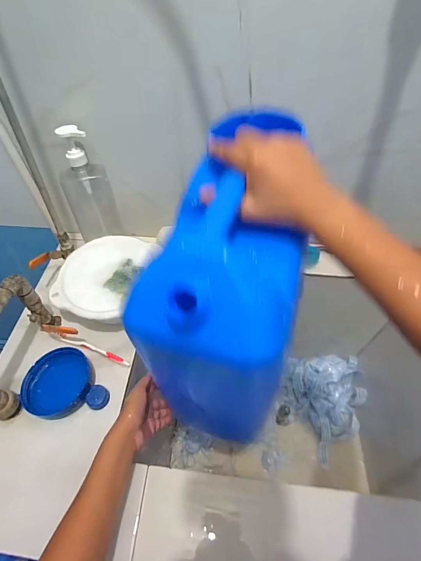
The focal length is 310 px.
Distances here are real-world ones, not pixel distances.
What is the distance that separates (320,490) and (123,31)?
0.76 meters

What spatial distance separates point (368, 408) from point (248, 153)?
88.1 centimetres

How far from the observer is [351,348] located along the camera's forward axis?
0.96 m

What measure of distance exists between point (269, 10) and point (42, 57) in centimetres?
36.2

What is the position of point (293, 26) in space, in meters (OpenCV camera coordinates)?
(0.116, -0.358, 0.455)

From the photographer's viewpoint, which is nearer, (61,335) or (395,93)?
(395,93)

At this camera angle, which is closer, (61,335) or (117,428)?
(117,428)

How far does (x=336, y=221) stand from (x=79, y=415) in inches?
21.62

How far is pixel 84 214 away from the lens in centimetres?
67.1

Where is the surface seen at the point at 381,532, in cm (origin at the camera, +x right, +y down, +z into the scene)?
(23.5, 35.0, 43.6)

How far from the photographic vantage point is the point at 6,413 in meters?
0.49

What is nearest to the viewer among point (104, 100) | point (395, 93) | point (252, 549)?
point (252, 549)

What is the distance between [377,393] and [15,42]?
1128 mm

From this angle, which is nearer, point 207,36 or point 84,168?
point 207,36

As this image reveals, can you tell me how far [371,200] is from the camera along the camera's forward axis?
0.64 meters

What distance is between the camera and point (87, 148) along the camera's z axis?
60.2 cm

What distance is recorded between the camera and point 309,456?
873mm

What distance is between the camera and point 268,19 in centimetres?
44.9

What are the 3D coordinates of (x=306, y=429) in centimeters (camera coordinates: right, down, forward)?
(27.2, 43.0, 89.8)

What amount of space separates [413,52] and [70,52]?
0.51 meters

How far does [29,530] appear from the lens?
1.560 ft

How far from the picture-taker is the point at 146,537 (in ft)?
1.41

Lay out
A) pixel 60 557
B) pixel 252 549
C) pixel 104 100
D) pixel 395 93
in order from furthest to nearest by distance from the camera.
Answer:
1. pixel 104 100
2. pixel 395 93
3. pixel 252 549
4. pixel 60 557
